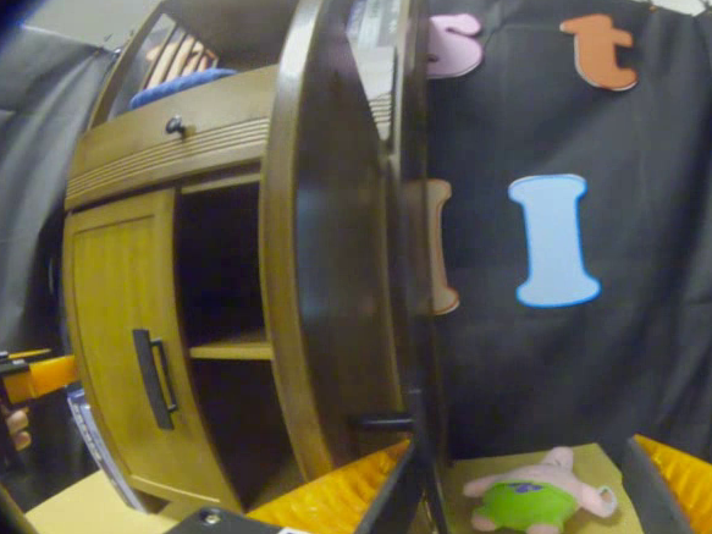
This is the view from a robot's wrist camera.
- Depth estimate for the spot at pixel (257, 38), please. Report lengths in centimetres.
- 81.5 cm
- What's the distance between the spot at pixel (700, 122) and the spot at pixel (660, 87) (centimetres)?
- 14.7 cm
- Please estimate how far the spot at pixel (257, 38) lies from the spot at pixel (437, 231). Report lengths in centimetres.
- 72.7 cm
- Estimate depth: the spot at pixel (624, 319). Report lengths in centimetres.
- 63.6 cm
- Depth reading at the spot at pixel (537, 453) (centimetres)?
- 66.5 cm
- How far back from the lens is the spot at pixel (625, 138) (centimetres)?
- 65.7 cm
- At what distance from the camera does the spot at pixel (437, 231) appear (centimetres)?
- 73.7 cm
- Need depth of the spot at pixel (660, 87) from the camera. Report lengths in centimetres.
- 64.4 cm
